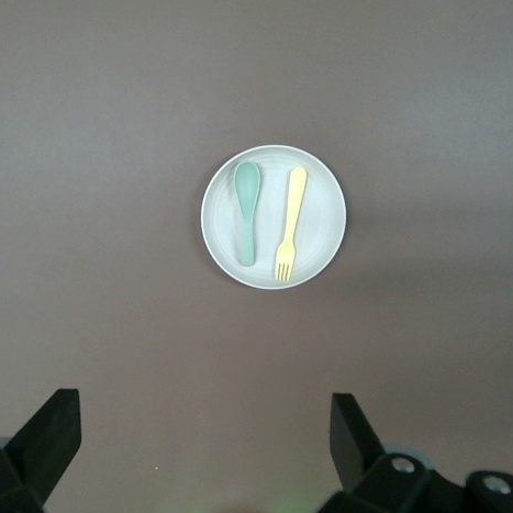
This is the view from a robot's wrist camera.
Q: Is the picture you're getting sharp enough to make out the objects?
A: Yes, it's reasonably sharp.
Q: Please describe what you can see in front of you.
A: A round white plate sits on a plain brownish-grey surface, with a pale green spoon and a yellow fork lying on it. The black fingers of my gripper show at the bottom corners, and the rest of the surface is mostly bare.
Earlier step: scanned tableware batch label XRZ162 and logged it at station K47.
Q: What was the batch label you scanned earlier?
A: The batch label I scanned was XRZ162.
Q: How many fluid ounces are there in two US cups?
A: There are 16 US fluid ounces in two US cups.
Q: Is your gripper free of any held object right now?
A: Yes, it's empty.
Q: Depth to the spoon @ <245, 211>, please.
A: approximately 59.6 centimeters
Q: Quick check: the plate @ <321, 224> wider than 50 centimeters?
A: no
